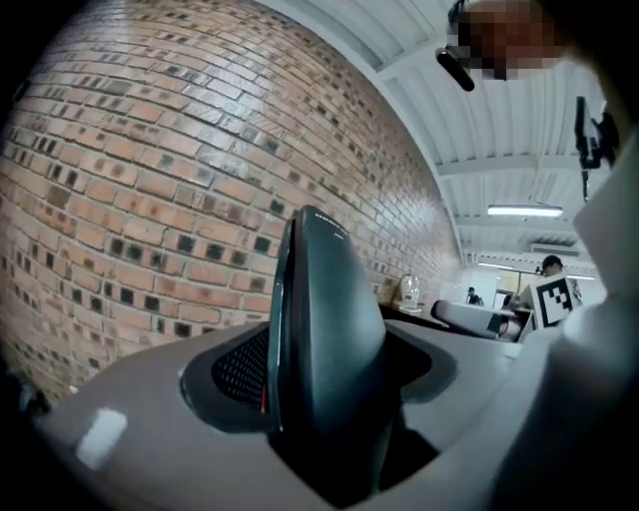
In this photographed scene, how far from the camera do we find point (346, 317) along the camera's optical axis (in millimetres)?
81

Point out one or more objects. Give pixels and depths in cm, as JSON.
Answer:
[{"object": "telephone", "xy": [323, 329], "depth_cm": 7.0}]

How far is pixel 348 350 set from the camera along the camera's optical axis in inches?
2.74

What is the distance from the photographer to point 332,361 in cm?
6.2

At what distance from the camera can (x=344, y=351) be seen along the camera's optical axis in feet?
0.224

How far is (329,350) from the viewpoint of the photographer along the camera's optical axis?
65 mm

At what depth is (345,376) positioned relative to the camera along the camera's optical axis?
0.060 m

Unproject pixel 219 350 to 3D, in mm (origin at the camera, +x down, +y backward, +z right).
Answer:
(45, -55, -47)

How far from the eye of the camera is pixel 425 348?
0.058m

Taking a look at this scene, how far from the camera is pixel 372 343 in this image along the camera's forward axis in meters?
0.080
